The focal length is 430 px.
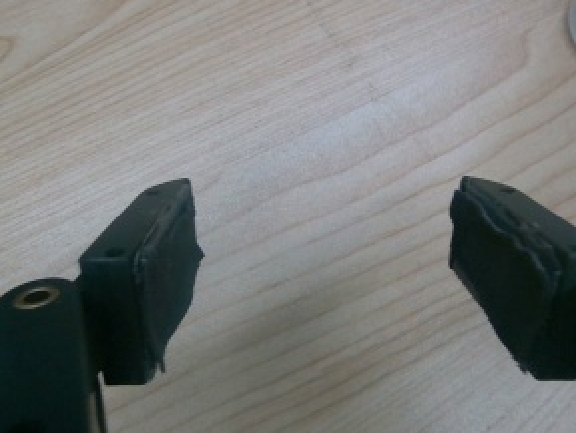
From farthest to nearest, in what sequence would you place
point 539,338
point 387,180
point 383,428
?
1. point 387,180
2. point 383,428
3. point 539,338

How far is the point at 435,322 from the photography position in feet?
0.442

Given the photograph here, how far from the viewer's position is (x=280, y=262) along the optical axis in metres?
0.142

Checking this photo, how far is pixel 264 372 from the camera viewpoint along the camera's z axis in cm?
13.1

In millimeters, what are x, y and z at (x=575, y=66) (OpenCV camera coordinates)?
(110, -58, 163)

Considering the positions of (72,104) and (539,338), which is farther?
(72,104)

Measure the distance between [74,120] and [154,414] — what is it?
4.20 inches

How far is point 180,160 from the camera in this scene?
15.5 centimetres

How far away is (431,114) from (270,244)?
0.076 meters

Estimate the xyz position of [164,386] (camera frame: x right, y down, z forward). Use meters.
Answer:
(-0.037, 0.051, 0.131)

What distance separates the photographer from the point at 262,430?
0.414ft

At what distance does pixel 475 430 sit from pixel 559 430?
24 mm

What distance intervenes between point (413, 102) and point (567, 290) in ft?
0.349

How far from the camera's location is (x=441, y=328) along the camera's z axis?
0.440 feet

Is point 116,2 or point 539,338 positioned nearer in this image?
point 539,338

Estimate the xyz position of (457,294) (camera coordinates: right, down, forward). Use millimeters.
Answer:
(54, 25, 137)

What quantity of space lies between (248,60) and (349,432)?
0.134 m

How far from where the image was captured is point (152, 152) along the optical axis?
0.511 feet

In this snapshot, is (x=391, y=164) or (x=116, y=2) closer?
(x=391, y=164)

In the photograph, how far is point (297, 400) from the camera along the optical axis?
129 millimetres

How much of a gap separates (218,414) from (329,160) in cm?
8.9

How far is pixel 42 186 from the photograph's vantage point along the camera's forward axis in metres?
0.153

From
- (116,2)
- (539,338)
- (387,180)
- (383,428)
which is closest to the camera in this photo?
(539,338)
